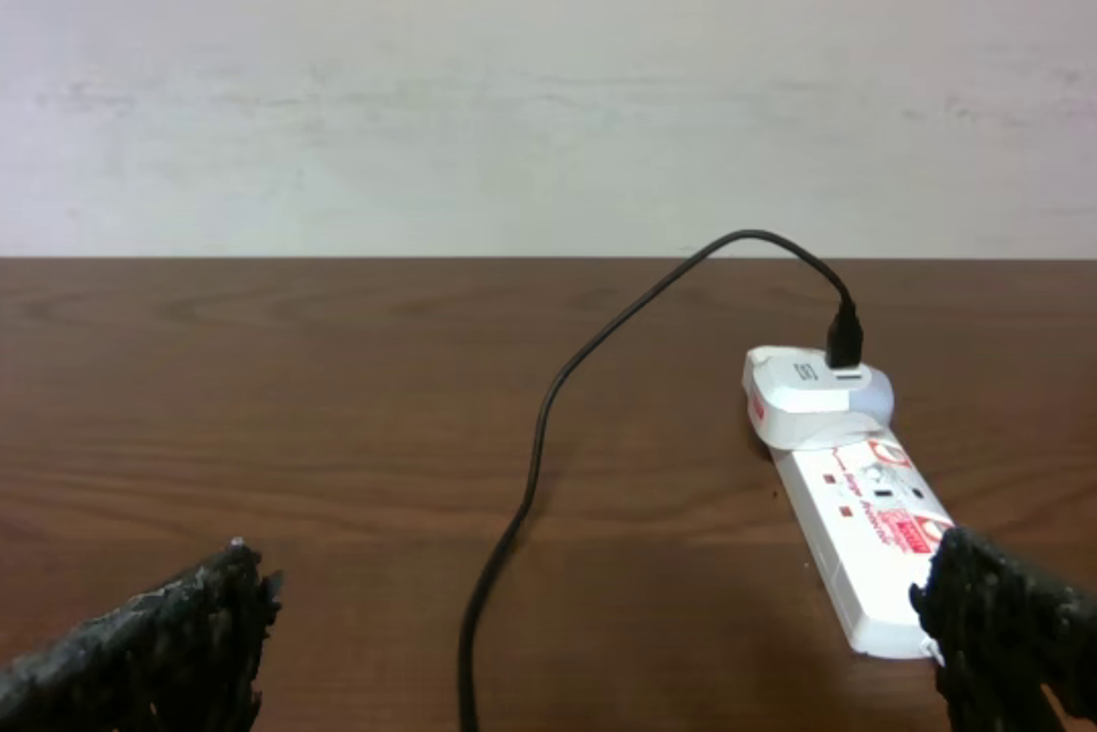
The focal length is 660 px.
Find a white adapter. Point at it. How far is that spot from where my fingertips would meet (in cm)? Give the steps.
Where the fingertips would meet: at (577, 605), depth ≈ 9.5 cm
White adapter: at (872, 515), depth ≈ 29.8 cm
Ahead = object depth − fingertip depth = 29.8 − 9.5 = 20.3 cm
Right of the fingertips ≈ 13.4 cm
Down from the fingertips ≈ 3.4 cm
Distance = √(ahead² + right² + down²) = √(20.3² + 13.4² + 3.4²) = 24.6 cm
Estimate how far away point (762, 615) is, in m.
0.283
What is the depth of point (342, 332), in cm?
49.7
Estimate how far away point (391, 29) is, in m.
0.518
